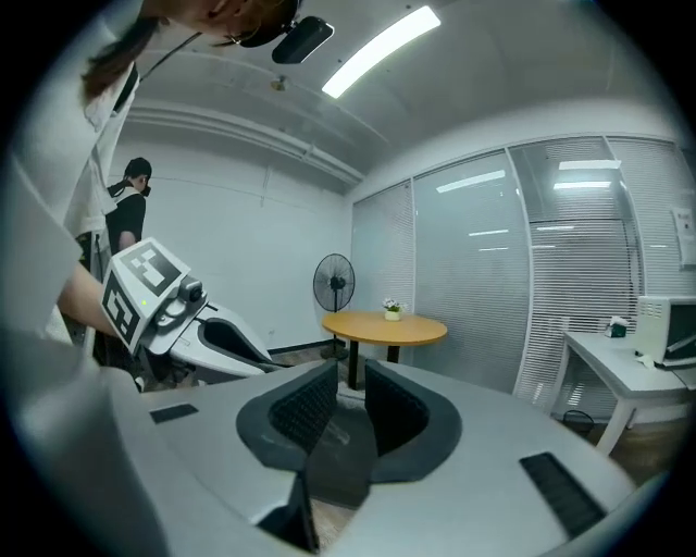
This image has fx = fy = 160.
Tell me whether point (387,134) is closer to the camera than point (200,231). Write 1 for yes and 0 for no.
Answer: 0
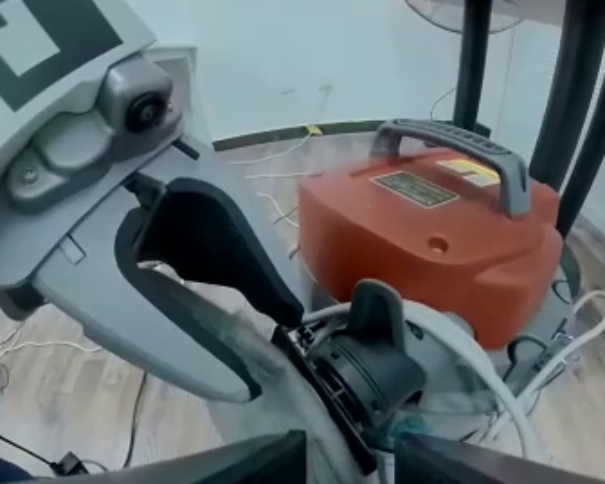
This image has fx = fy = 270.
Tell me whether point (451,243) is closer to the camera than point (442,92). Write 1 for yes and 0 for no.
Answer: 1
